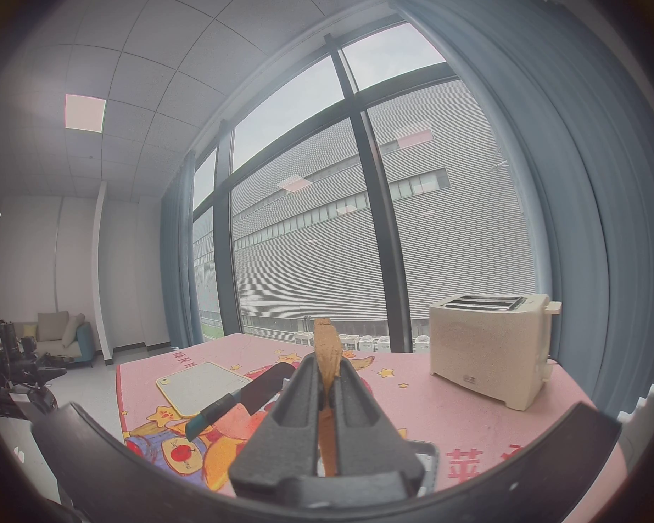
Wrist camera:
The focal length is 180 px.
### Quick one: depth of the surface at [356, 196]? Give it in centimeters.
Maybe 96.5 cm.

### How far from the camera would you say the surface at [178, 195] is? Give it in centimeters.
Somewhere near 193.8 cm.

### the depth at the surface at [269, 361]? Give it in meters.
It's roughly 0.505 m from the lens.

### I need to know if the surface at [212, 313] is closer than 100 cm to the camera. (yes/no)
No.

